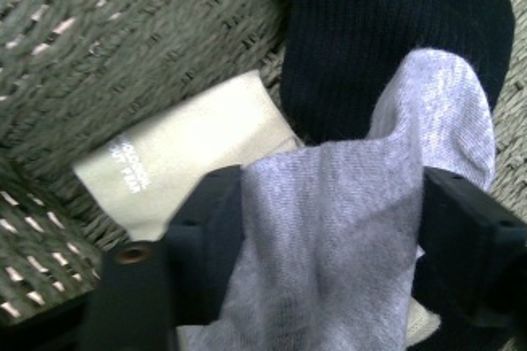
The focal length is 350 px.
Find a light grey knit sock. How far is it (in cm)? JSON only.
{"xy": [308, 326], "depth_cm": 10.8}
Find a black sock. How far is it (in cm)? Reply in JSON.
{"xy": [353, 36], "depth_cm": 12.3}
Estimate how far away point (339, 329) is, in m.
0.110
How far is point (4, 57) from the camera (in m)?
0.110
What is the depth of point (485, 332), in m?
0.135
